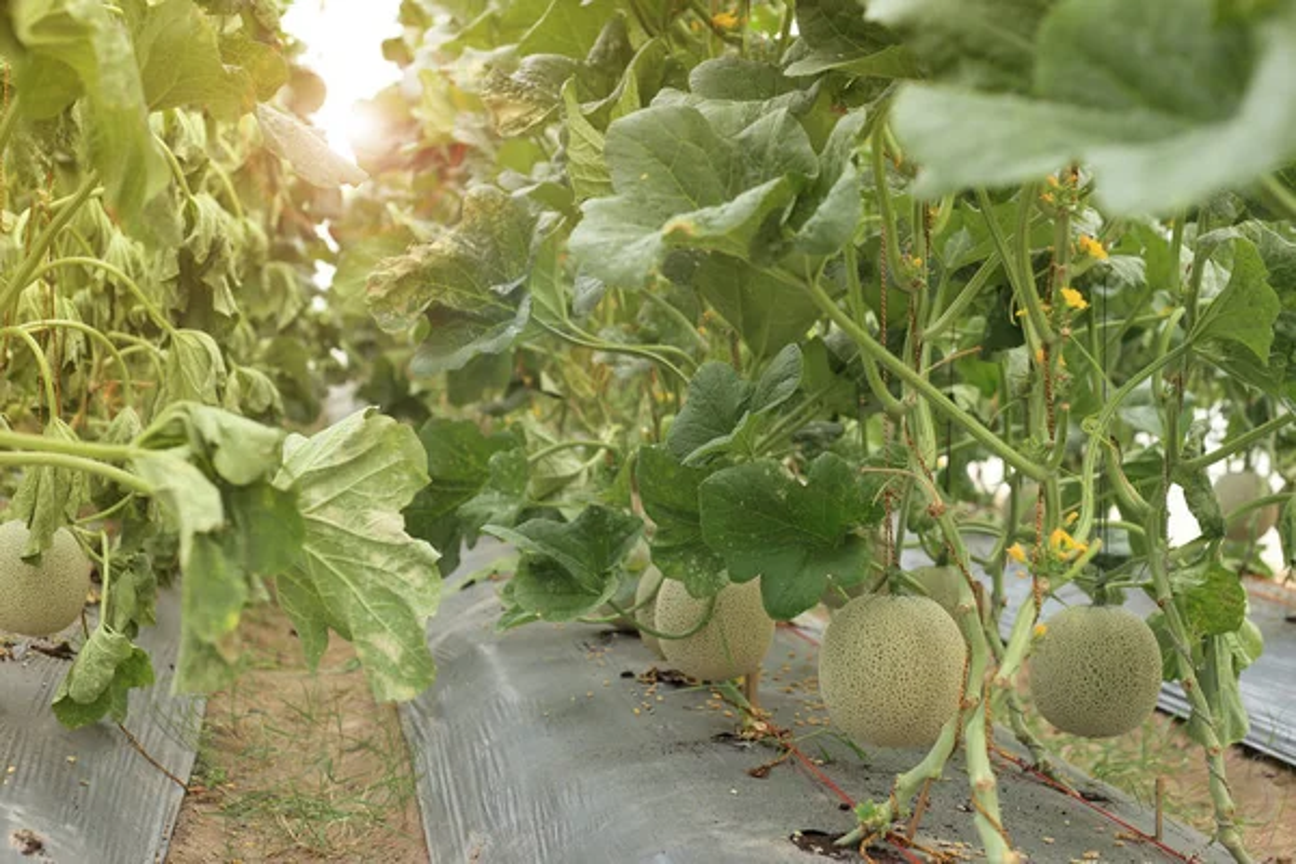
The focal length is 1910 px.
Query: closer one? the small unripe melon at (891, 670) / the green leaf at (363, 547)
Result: The green leaf
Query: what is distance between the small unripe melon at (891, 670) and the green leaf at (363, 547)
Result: 0.51m
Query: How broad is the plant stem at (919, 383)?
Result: 0.01m
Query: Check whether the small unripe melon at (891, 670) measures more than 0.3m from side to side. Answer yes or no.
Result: No
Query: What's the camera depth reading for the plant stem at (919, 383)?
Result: 1.52m
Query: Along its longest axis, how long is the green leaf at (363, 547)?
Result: 0.22m
